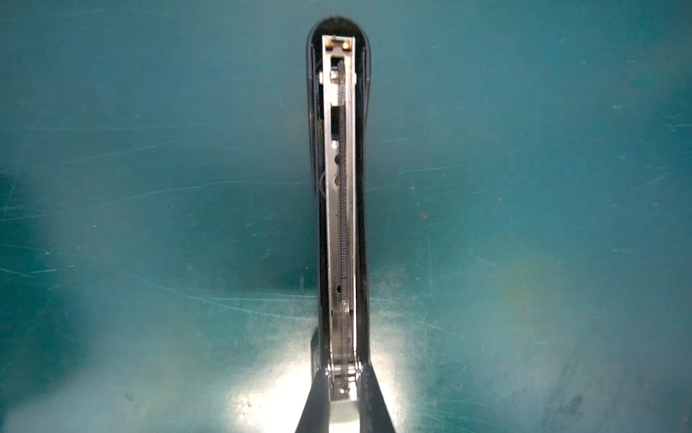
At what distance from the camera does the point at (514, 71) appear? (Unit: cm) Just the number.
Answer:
12.9
